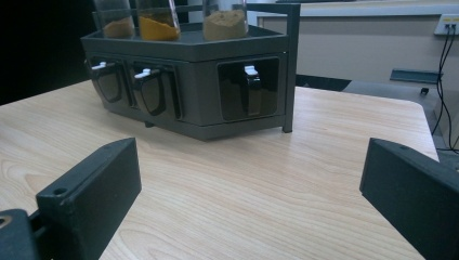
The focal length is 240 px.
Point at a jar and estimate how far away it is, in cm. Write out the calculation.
Location: (225, 25)
Edges: (204, 20), (246, 20)
Apparent size = 246 - 204 = 42 px
Actual size ≈ 6.0 cm
Depth = focal length × actual size / apparent size = 240 × 6.0 / 42 = 34.3 cm
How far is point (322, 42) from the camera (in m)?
1.57
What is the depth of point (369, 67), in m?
1.48
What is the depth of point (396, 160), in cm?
7.8
